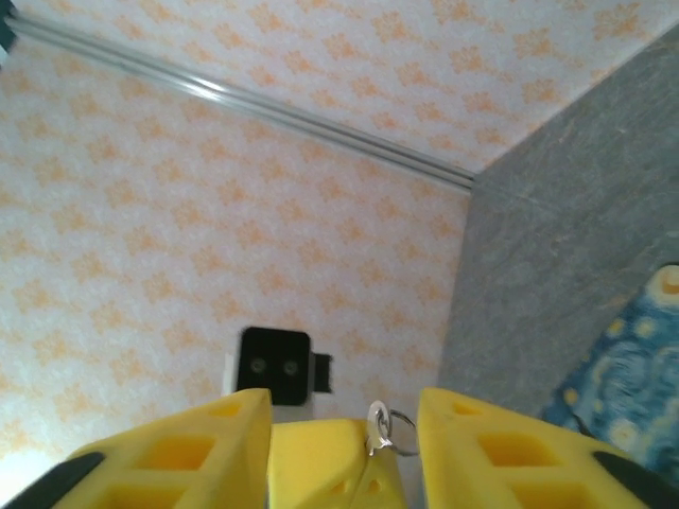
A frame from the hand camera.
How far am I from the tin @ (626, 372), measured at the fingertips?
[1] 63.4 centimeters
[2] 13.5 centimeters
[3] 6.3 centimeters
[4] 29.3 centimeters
[4]
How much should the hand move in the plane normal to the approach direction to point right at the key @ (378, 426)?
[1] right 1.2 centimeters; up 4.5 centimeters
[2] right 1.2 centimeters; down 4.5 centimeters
[2]
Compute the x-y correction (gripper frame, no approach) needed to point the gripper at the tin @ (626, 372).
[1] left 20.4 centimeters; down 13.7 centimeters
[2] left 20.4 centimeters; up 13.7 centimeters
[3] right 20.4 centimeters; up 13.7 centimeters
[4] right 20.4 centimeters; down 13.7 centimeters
[4]
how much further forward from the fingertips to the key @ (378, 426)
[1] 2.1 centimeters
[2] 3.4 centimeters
[2]
